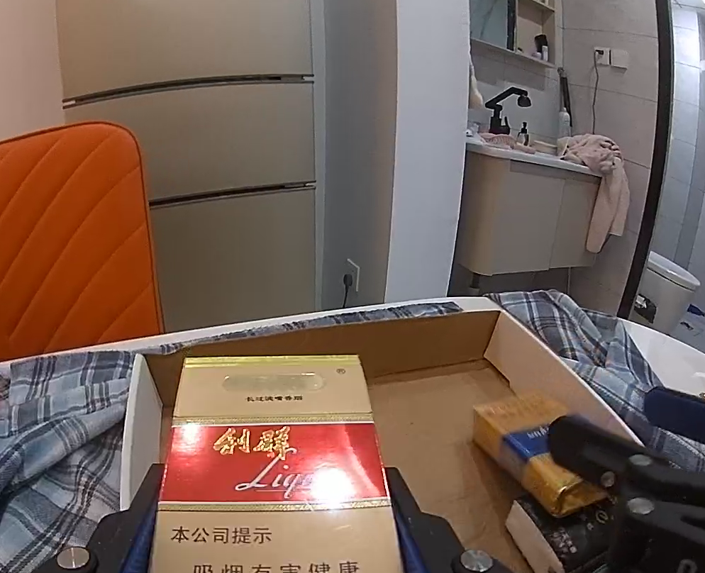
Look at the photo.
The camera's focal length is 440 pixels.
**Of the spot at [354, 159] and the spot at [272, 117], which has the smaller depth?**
Of the spot at [354, 159] and the spot at [272, 117], the shallower in depth is the spot at [272, 117].

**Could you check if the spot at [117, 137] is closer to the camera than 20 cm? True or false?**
False

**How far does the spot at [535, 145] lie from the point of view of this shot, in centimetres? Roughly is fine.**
Relative to the camera, the spot at [535, 145] sits at a depth of 175 cm.

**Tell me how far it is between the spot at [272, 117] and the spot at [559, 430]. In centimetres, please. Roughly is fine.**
Measured point to point, the spot at [272, 117] and the spot at [559, 430] are 87 cm apart.

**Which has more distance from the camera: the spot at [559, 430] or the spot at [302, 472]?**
Out of the spot at [302, 472] and the spot at [559, 430], the one further from the camera is the spot at [559, 430].

